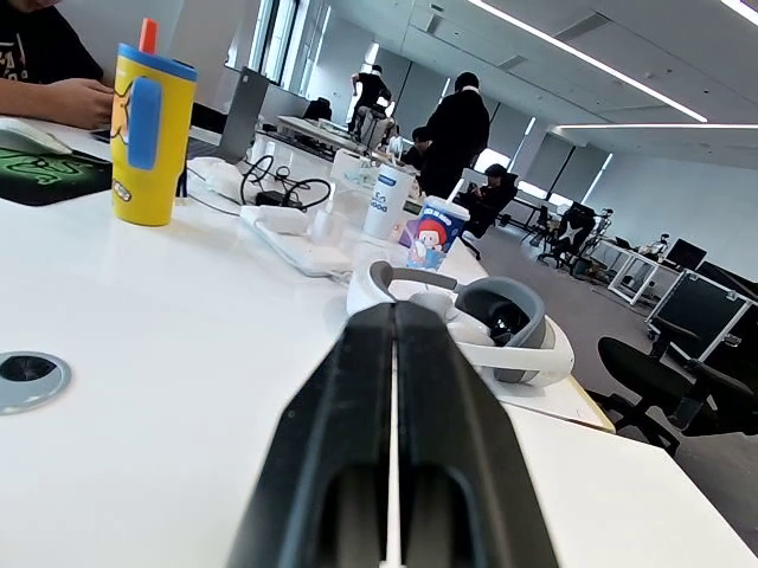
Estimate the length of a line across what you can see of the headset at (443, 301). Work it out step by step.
True span ≈ 27.9 cm
Endpoints: (366, 267), (574, 360)
Span in pixels = √((574 − 366)² + (360 − 267)²) = 228 px
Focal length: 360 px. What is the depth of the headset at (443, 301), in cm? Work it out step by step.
Distance from the camera = focal length × true span / span in pixels = 360 × 27.9 / 228 = 44.1 cm
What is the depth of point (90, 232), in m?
0.425
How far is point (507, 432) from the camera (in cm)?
6.1
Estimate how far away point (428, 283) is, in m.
0.550
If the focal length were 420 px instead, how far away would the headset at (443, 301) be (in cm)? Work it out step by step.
Distance from the camera = focal length × true span / span in pixels = 420 × 27.9 / 228 = 51.4 cm
